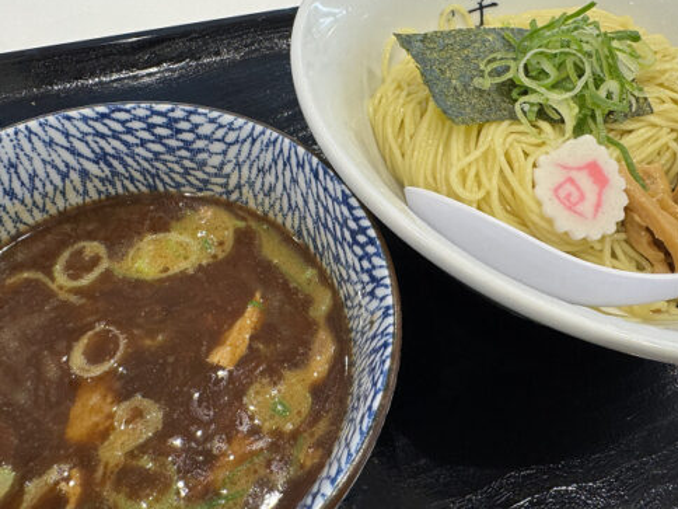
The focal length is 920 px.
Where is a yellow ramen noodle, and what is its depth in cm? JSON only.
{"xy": [520, 143], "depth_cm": 38.5}
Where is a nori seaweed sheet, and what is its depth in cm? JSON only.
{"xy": [462, 66], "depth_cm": 38.4}
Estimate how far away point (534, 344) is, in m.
0.343
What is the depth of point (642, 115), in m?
0.409
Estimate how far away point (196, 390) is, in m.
0.301
